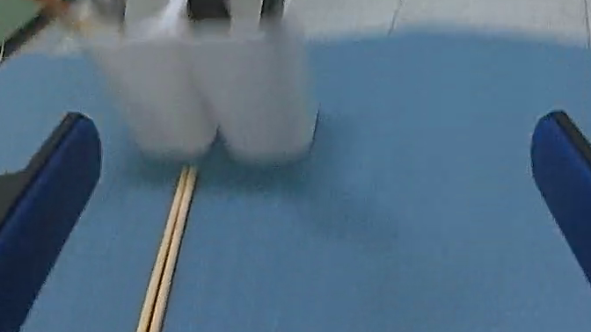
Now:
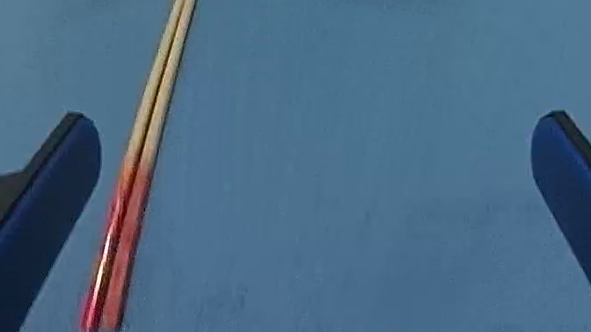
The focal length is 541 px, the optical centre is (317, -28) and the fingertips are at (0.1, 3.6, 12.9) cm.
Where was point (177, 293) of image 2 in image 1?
out of view
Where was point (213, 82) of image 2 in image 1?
[201, 299]
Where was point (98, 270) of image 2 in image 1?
out of view
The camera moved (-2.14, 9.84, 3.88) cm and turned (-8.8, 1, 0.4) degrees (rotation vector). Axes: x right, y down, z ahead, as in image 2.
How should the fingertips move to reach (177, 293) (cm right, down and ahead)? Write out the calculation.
Same point in image 1: out of view, so can't triangulate
Depth ≈ 17.5 cm
Right of the camera ≈ -5.3 cm
Down from the camera ≈ 12.3 cm
From the fingertips = (right, down, depth) − fingertips = (-5.3, 12.3, 17.5) − (0.1, 3.6, 12.9) = (-5.4, 8.7, 4.6) cm
Would closing now pinch that exact spot? no
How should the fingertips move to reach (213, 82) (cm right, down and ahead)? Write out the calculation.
Same point in image 1: (201, 299)
Lens distortion: too large to triangulate
Depth ≈ 25.9 cm
Right of the camera ≈ -5.1 cm
Down from the camera ≈ 5.4 cm
From the fingertips = (right, down, depth) − fingertips = (-5.1, 5.4, 25.9) − (0.1, 3.6, 12.9) = (-5.2, 1.8, 13.0) cm
Would closing now pinch that exact spot? no
